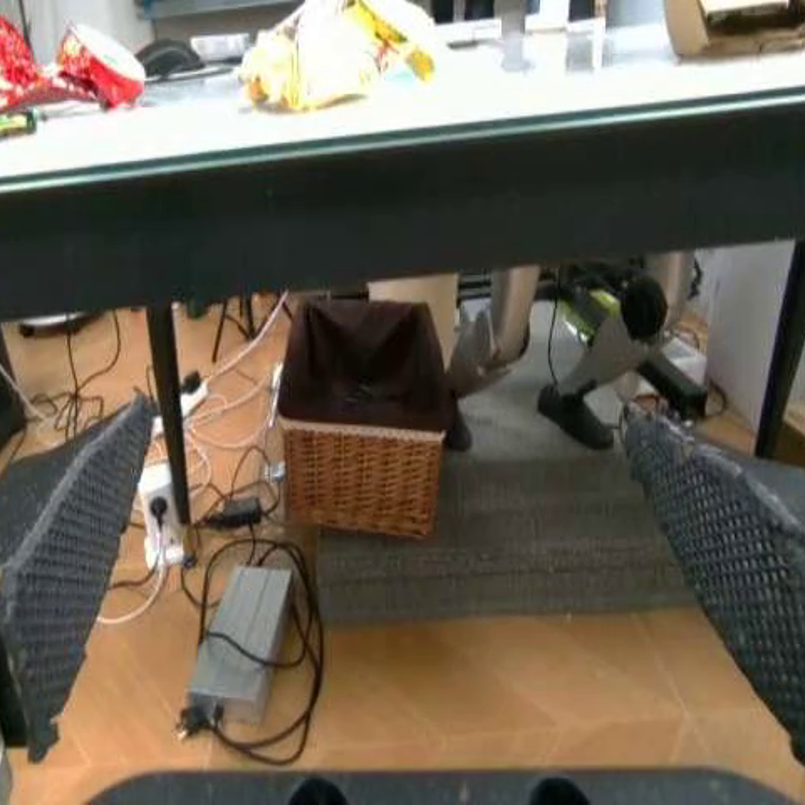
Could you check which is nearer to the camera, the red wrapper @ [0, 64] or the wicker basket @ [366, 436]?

The red wrapper.

